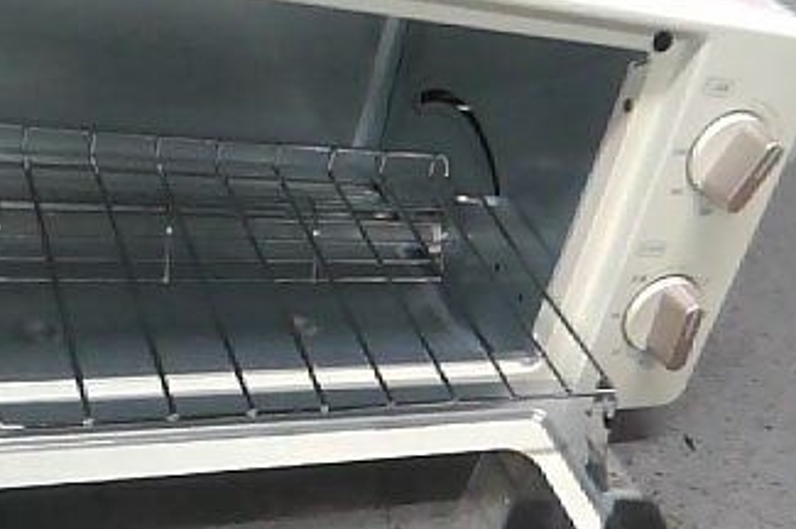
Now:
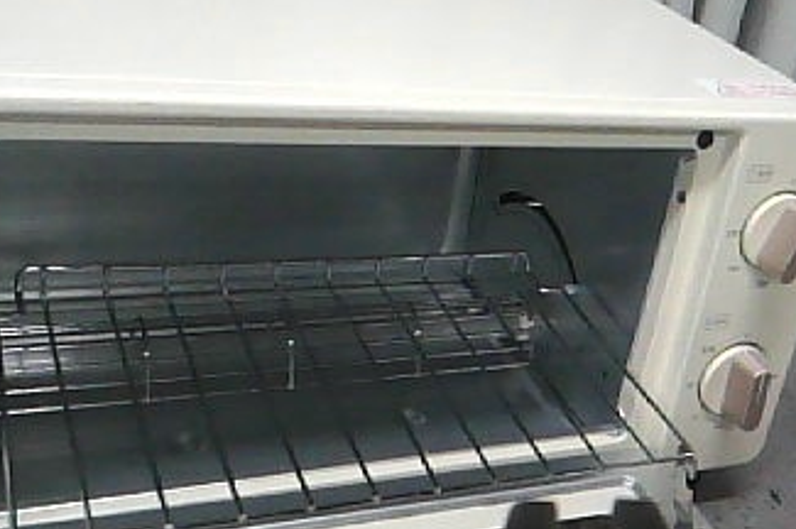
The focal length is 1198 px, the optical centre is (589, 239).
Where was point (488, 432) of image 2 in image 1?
[388, 349]
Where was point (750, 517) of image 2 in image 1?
[662, 462]
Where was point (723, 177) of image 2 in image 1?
[677, 87]
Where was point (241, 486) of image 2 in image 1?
[92, 386]
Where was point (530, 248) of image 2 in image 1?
[451, 152]
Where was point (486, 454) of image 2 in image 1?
[383, 373]
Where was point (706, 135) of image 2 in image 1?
[664, 37]
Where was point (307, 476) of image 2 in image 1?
[172, 381]
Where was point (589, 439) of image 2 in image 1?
[500, 366]
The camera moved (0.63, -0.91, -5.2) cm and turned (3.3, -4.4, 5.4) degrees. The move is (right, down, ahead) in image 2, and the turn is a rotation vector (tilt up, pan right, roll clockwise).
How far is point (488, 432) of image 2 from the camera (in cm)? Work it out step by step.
Same point in image 1: (388, 349)
Lens distortion: small
Without the rotation = (388, 349) rotated by (-3.3, 4.4, -5.4) degrees = (495, 432)
Parallax in x = 495 - 488 = 7 px, too small to triangulate
Depth: about 53.0 cm
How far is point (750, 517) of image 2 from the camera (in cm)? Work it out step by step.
Same point in image 1: (662, 462)
Lens distortion: small
Without the rotation = (662, 462) rotated by (-3.3, 4.4, -5.4) degrees = (781, 524)
Parallax in x = 781 - 750 = 31 px
Pixels from centre = 781 - 589 = 192 px
Depth = (focal length * move right - pixels from centre * move ahead) / parallax = (1198 * 0.63 - 192 * (-5.2)) / 31 = (754.74 - (-998.4)) / 31 = 1753.14 / 31 = 56.6 cm
